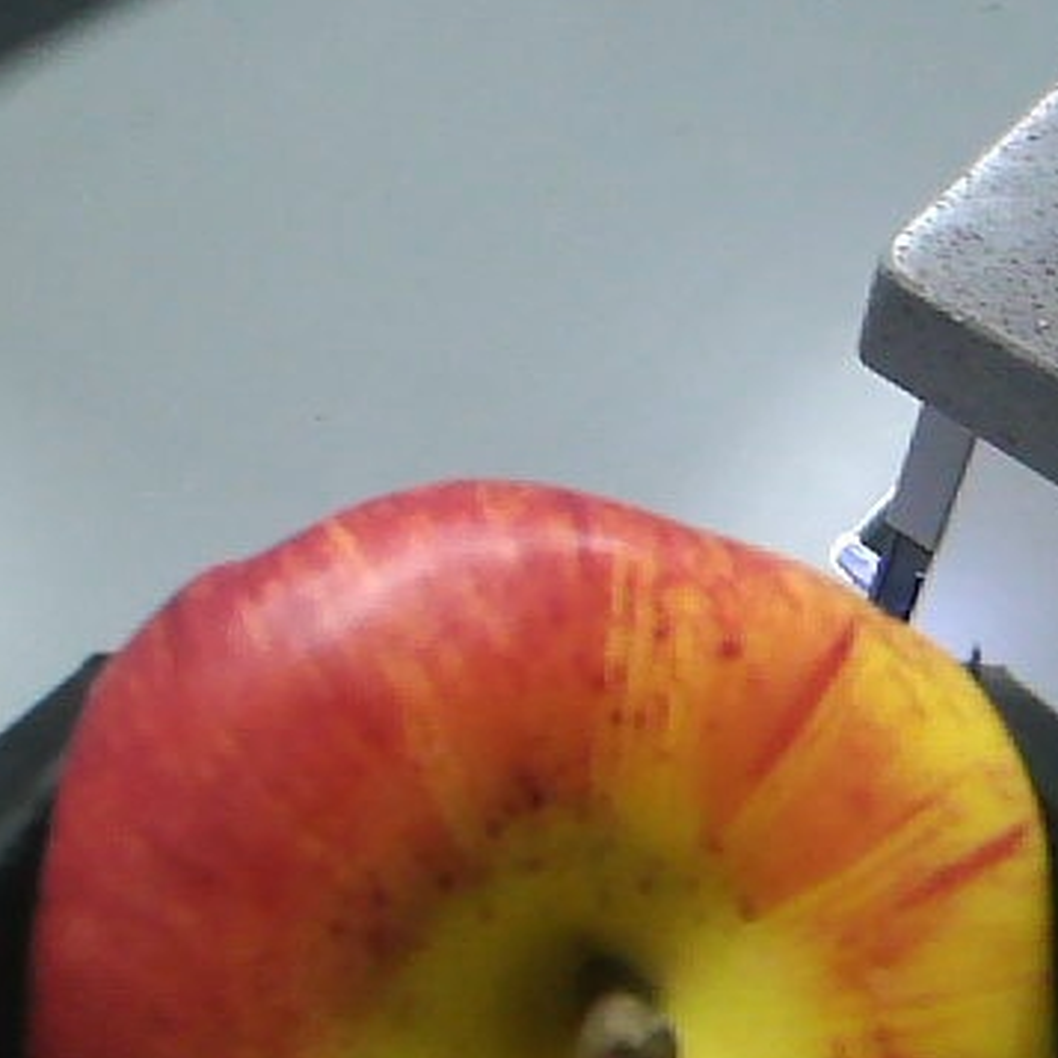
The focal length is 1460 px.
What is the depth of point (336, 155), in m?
1.659
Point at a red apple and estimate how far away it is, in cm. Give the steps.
Position in the image: (508, 816)
Edge pixels: (54, 819), (1038, 819)
Span in pixels = 1038 - 54 = 984 px
Actual span ≈ 5.8 cm
Distance from the camera = focal length · actual span / span in pixels = 1460 · 5.8 / 984 = 8.6 cm
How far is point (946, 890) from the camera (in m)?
0.084
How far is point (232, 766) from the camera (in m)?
0.083
